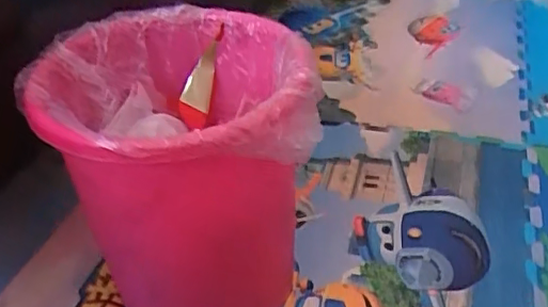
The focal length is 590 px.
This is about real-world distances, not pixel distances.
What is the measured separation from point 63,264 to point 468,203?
51.9 centimetres

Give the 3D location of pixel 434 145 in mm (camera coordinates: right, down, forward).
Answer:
(231, -12, 851)

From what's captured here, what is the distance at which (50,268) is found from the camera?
73.0 centimetres

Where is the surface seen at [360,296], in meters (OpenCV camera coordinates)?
(0.096, 0.159, 0.652)

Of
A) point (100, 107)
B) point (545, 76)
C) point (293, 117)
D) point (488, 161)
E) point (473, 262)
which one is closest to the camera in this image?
point (293, 117)

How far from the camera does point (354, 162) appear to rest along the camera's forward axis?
847 millimetres

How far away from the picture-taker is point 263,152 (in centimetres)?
47.8

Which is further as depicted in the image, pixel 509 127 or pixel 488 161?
pixel 509 127

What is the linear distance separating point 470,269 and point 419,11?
0.65m

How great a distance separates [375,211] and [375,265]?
0.298 ft

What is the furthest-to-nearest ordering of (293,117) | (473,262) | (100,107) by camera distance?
(473,262), (100,107), (293,117)

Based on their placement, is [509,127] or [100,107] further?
[509,127]

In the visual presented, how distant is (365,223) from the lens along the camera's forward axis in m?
0.74

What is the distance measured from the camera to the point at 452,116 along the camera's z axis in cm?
100.0

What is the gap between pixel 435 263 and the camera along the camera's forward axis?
691 mm

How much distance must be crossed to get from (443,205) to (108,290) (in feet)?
1.42

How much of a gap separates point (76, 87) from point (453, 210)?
47.8cm

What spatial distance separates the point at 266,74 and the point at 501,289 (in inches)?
14.27

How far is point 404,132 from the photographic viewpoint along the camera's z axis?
0.89 m

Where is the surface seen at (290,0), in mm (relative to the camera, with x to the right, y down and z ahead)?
(42, -396, 1544)

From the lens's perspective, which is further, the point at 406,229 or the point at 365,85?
the point at 365,85

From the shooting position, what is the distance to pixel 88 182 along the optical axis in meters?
0.51

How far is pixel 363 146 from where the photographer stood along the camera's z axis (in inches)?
36.50
